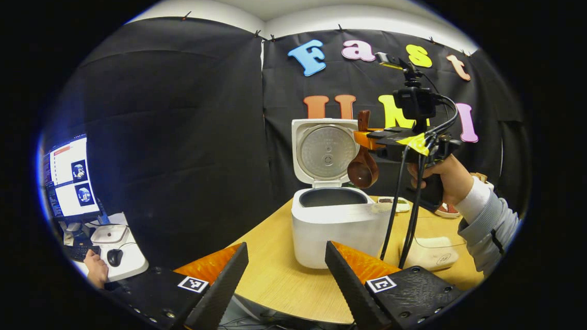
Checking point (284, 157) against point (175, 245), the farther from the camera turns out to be point (284, 157).
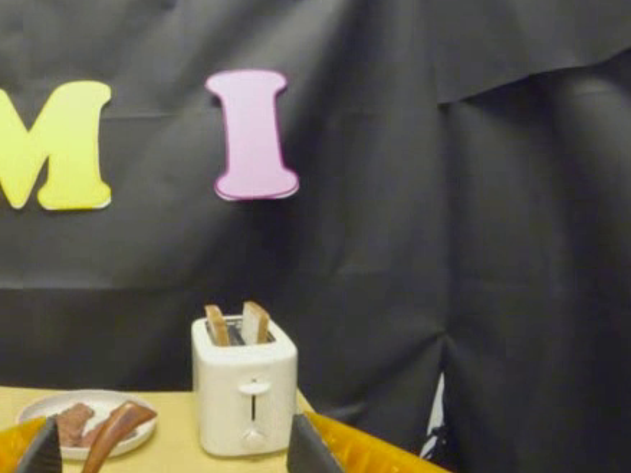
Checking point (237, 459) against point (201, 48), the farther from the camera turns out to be point (201, 48).
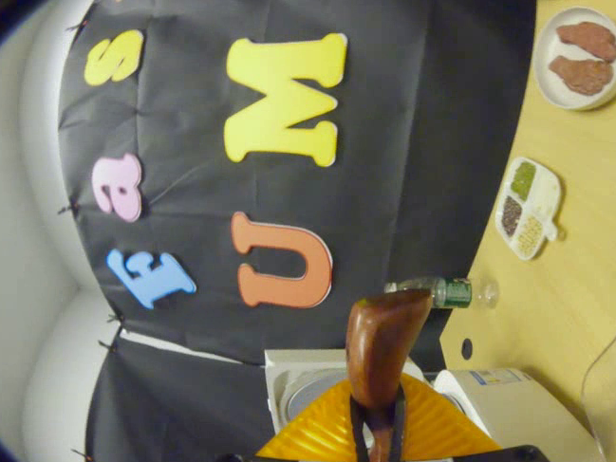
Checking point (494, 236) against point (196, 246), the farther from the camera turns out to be point (196, 246).
